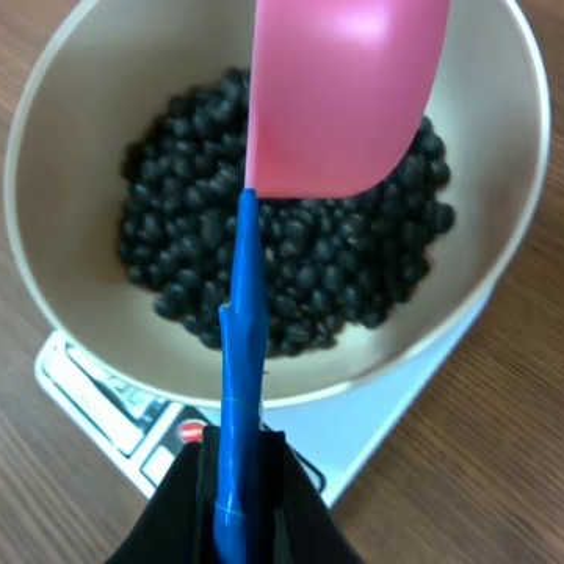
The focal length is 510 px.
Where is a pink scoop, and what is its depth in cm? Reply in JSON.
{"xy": [345, 52], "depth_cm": 8.7}
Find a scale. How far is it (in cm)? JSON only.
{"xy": [140, 425], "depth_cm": 23.2}
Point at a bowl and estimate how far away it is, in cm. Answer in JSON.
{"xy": [137, 49], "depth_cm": 20.1}
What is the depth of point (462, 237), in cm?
17.5
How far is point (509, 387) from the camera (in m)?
0.21
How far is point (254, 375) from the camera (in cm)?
7.4
